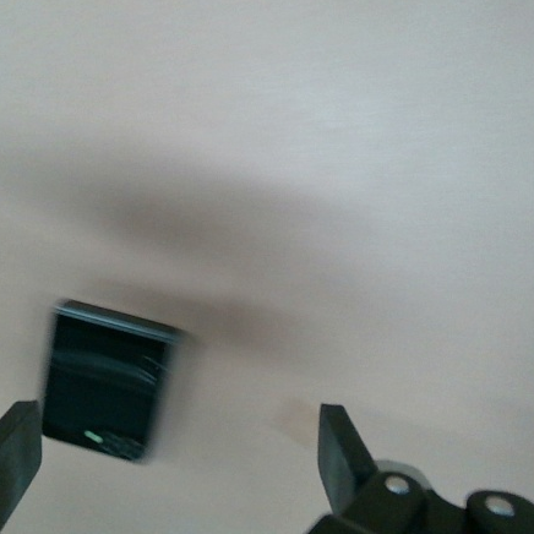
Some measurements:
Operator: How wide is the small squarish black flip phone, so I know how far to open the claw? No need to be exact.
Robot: 69 mm.
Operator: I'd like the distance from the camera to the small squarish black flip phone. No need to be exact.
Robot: 271 mm.
